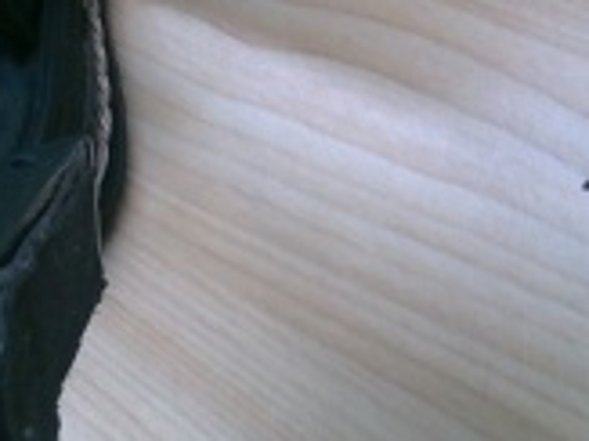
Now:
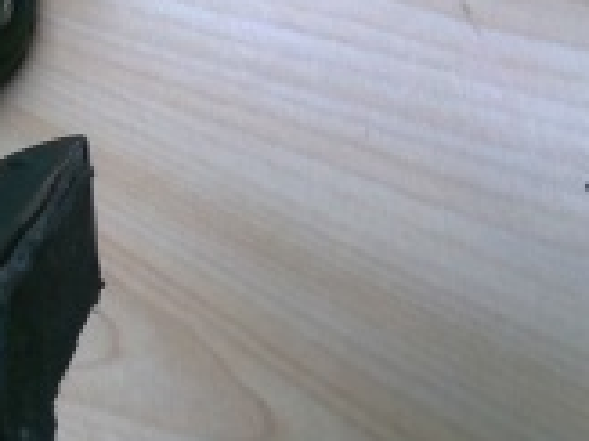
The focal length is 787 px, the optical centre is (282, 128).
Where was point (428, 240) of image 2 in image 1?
out of view
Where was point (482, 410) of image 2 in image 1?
out of view
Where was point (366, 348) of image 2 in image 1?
out of view
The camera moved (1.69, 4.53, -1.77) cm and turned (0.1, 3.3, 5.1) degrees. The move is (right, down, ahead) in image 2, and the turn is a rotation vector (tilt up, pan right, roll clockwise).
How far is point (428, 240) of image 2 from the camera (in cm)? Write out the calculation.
In image 1: out of view, so can't triangulate
Estimated depth ≈ 16.2 cm
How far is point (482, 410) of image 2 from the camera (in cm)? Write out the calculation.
In image 1: out of view, so can't triangulate
Estimated depth ≈ 14.7 cm
